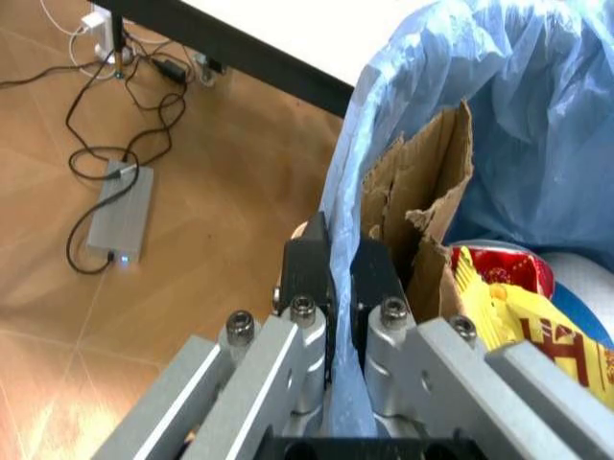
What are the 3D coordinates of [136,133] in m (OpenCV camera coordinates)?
(-0.616, -0.273, 1.142)

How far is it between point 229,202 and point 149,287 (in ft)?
1.191

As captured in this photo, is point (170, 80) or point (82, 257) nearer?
point (82, 257)

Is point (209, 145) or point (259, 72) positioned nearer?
point (259, 72)

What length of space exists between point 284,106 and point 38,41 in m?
0.971

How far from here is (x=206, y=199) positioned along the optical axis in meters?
1.130

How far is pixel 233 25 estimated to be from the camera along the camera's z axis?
0.293 meters

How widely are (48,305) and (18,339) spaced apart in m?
0.081

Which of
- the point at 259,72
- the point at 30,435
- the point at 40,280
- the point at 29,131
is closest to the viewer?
the point at 259,72

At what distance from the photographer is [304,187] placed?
1.334 metres

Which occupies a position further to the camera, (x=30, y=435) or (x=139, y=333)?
(x=139, y=333)

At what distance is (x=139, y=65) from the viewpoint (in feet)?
4.221

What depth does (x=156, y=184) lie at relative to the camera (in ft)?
3.558

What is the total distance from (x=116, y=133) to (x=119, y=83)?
0.204m

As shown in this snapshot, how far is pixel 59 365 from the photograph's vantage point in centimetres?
77.4

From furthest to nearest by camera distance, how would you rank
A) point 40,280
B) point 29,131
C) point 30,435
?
1. point 29,131
2. point 40,280
3. point 30,435

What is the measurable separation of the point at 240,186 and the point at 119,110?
49.3cm

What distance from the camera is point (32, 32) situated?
1.167 m

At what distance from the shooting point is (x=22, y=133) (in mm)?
991

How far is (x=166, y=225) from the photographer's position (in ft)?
3.391

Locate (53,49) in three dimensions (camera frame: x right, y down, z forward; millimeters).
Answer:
(-948, -520, 1169)

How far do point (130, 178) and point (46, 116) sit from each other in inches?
13.74

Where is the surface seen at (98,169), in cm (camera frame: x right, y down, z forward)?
(-68.1, -15.7, 102.5)
